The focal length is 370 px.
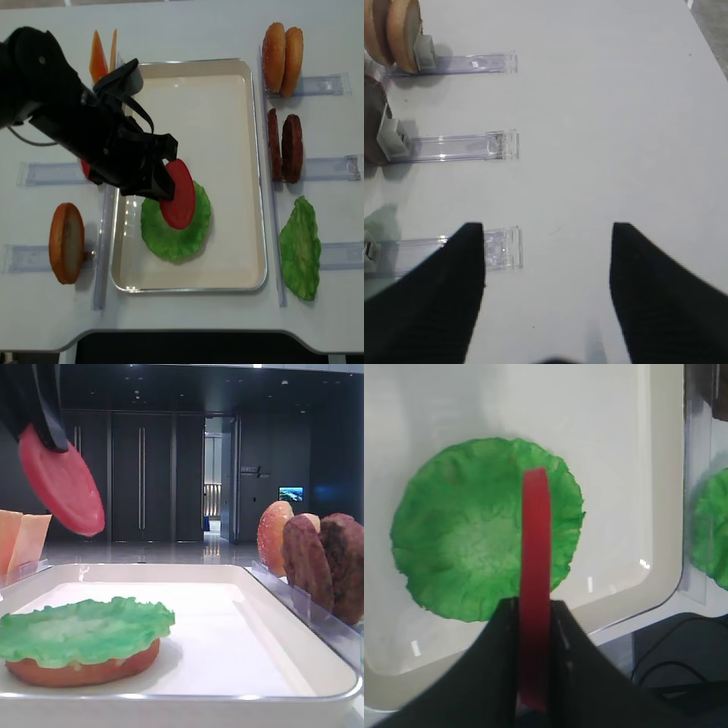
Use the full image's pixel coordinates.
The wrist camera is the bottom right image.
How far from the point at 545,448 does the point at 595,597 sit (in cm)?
13.0

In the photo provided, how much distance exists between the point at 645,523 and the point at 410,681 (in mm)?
211

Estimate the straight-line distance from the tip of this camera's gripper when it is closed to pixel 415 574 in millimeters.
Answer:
119

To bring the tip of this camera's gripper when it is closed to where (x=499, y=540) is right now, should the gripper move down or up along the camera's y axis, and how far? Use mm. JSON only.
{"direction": "up", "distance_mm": 26}

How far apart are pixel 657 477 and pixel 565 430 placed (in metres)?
0.086

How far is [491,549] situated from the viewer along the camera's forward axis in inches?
9.16

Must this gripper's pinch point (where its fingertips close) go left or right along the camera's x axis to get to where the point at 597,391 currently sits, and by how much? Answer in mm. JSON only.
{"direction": "right", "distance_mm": 39}

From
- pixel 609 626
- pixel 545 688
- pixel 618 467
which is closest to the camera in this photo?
pixel 545 688

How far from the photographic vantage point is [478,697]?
2.67 inches

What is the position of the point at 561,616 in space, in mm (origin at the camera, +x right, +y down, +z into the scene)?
(4, 19, 104)

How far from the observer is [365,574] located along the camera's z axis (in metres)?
0.224

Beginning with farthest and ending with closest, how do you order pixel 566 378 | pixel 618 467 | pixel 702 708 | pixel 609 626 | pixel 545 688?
pixel 702 708, pixel 609 626, pixel 618 467, pixel 566 378, pixel 545 688

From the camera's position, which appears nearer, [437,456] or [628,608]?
[437,456]

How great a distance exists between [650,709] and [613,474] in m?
0.229

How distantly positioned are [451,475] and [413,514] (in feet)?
0.100

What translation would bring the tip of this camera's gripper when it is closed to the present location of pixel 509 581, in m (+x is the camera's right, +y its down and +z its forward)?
(-0.020, 0.001, 0.123)

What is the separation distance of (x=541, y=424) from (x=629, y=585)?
156 mm

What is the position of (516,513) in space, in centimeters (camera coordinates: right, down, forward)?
(-1.9, -2.0, 23.2)

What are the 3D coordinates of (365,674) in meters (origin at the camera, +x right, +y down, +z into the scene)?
(-0.116, 0.083, 0.241)

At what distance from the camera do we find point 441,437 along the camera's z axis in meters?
0.217

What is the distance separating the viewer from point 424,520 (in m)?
0.209

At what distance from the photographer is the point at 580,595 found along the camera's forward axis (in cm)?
30.1

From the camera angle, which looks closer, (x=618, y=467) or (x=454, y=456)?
(x=454, y=456)

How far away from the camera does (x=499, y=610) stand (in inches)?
4.22

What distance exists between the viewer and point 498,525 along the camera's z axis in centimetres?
23.0

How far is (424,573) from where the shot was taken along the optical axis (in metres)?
0.219

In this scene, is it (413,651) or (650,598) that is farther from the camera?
(650,598)
